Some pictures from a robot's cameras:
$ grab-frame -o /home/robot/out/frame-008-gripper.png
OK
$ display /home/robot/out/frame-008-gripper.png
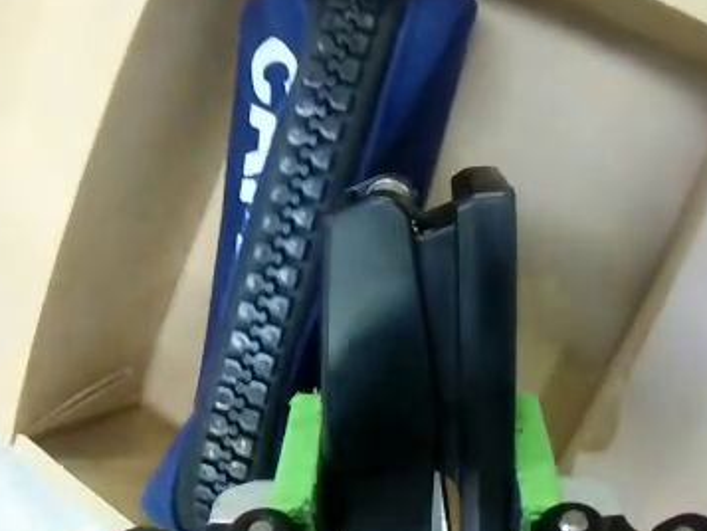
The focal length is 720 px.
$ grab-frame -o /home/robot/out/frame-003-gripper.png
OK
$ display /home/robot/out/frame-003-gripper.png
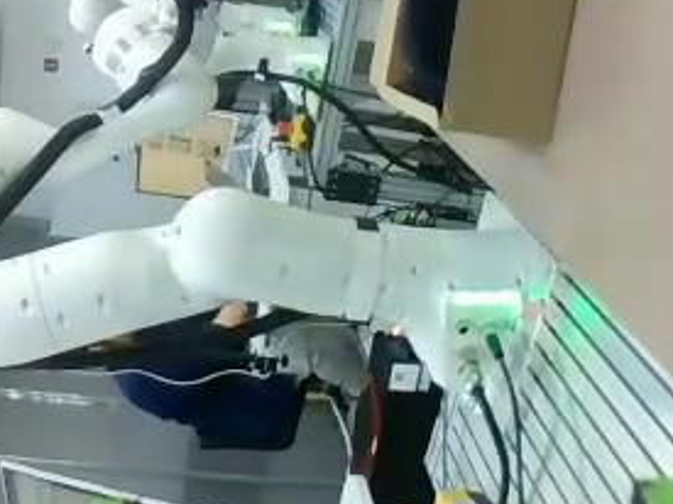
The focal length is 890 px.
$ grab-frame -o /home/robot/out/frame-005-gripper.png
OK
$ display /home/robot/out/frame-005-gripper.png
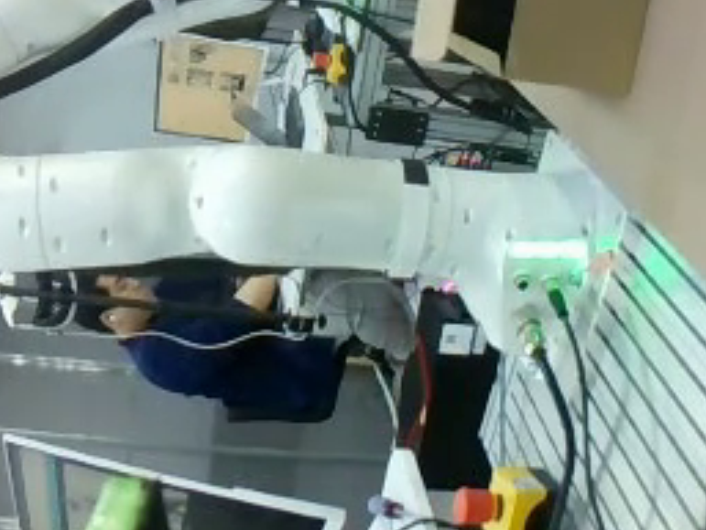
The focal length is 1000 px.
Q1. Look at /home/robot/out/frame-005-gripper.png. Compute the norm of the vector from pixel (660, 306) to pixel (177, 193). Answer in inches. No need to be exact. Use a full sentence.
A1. The Euclidean distance from pixel (660, 306) to pixel (177, 193) measures 17 in.

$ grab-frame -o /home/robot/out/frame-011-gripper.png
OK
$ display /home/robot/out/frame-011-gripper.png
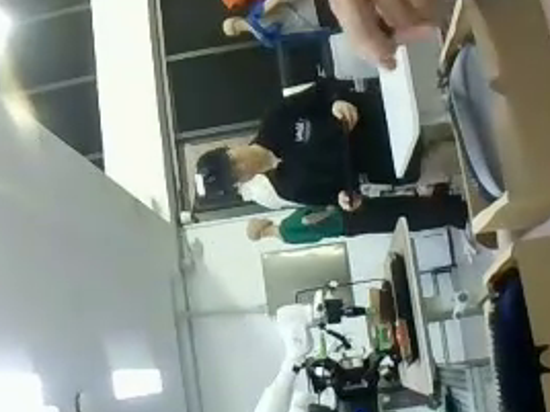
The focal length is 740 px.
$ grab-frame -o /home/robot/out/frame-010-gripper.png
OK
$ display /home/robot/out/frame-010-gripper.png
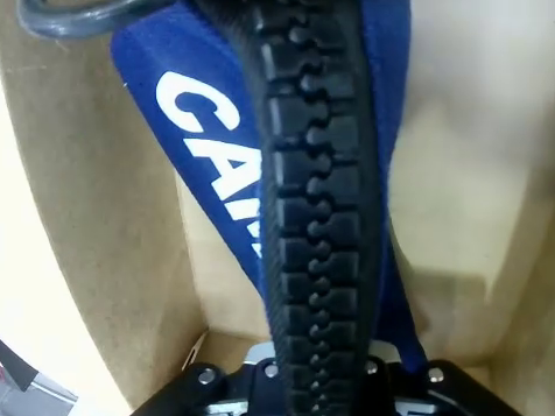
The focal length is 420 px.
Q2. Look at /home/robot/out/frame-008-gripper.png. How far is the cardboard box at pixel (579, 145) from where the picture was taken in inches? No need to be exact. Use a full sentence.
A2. The camera depth at the cardboard box at pixel (579, 145) is 10 in.

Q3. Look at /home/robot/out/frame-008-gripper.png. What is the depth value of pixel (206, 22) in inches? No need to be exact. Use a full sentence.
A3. The camera is separated from pixel (206, 22) by 10 in.

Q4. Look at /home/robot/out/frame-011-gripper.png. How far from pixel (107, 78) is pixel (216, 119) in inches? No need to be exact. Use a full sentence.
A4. As the crow flies, pixel (216, 119) to pixel (107, 78) is 35 in.

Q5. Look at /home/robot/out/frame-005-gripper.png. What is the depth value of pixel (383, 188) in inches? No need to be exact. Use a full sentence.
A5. The distance from the camera to pixel (383, 188) is 36 in.

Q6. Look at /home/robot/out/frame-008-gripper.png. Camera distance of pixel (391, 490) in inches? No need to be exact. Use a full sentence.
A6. The distance between the lens and pixel (391, 490) is 5 in.

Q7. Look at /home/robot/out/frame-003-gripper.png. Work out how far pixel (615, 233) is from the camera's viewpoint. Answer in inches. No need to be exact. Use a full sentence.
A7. Pixel (615, 233) appears at a camera distance of 20 in.

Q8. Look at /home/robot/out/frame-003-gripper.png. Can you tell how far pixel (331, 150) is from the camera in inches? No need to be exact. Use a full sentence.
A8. Pixel (331, 150) appears at a camera distance of 101 in.

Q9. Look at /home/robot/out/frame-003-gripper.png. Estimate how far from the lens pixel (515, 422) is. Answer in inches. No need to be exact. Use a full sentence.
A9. Pixel (515, 422) appears at a camera distance of 36 in.

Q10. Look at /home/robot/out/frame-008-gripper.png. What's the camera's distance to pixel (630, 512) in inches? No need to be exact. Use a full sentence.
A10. The camera is separated from pixel (630, 512) by 10 in.

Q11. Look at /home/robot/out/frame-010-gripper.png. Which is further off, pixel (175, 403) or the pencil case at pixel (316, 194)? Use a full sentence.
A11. When pixel (175, 403) and the pencil case at pixel (316, 194) are compared by camera distance, the farther is pixel (175, 403).

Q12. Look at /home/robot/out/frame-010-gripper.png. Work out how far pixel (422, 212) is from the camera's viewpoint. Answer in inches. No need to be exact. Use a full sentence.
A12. In camera coordinates, pixel (422, 212) has a depth of 7 in.

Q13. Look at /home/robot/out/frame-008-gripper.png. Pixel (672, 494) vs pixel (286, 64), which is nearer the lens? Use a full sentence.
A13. Of pixel (672, 494) and pixel (286, 64), the camera is closer to pixel (286, 64).

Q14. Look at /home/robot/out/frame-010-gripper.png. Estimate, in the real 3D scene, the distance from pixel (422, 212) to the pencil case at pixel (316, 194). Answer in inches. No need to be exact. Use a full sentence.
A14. The estimated distance from the pencil case at pixel (316, 194) to pixel (422, 212) is 5 in.

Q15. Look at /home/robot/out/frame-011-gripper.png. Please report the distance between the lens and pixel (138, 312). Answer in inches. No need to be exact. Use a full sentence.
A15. Relative to the camera, pixel (138, 312) sits at a depth of 182 in.

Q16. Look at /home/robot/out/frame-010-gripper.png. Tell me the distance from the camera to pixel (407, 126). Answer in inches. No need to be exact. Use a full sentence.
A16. The distance from the camera to pixel (407, 126) is 6 in.

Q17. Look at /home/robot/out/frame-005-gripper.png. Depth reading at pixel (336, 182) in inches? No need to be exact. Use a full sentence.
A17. The depth of pixel (336, 182) is 35 in.

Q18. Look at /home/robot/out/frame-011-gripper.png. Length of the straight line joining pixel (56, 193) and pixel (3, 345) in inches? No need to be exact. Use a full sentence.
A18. Pixel (56, 193) and pixel (3, 345) sit about 45 in from each other.

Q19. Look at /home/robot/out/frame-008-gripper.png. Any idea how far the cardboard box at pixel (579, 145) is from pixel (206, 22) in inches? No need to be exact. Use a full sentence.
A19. The 3D distance between the cardboard box at pixel (579, 145) and pixel (206, 22) comes to 6 in.

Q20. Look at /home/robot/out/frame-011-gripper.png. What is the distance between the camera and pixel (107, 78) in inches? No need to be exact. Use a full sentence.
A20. Pixel (107, 78) is at a depth of 213 in.

